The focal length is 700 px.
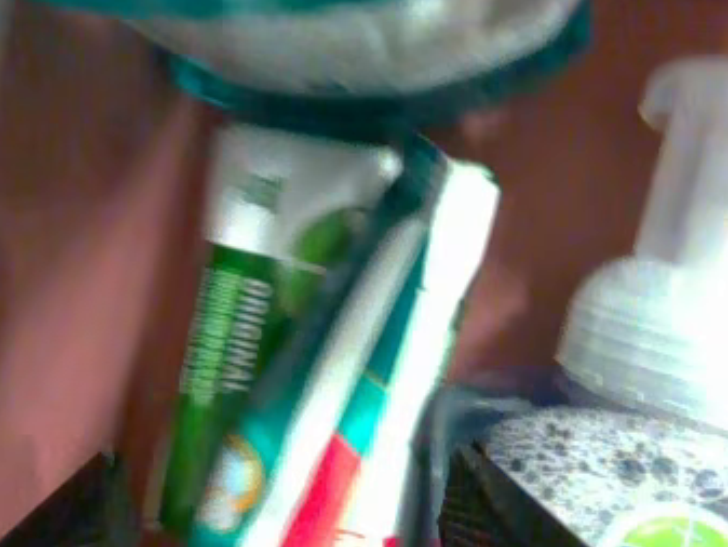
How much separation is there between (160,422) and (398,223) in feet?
0.268

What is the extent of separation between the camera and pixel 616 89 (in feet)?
0.506

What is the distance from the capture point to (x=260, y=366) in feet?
0.453

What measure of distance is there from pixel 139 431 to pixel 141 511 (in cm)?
2.0

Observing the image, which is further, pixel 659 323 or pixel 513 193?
pixel 513 193

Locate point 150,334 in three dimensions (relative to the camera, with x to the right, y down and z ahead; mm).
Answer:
(-53, 15, 169)

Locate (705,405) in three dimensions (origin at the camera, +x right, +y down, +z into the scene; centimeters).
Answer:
(5.4, 2.1, 11.8)

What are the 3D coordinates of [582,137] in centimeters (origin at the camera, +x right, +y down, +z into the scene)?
(4.7, -3.0, 15.6)

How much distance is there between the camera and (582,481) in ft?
0.393

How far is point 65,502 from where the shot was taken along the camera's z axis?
7.6 cm

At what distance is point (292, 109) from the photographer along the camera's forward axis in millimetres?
134

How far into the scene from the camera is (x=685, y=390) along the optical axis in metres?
0.119

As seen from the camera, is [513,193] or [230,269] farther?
[513,193]

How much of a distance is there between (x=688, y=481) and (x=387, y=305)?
0.183 feet

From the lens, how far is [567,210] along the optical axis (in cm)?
15.8

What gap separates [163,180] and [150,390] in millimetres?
52

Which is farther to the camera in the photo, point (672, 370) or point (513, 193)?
point (513, 193)

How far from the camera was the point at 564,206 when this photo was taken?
0.517ft

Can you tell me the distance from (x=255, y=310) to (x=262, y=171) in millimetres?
27

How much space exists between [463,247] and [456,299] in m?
0.011

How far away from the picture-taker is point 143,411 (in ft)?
0.561
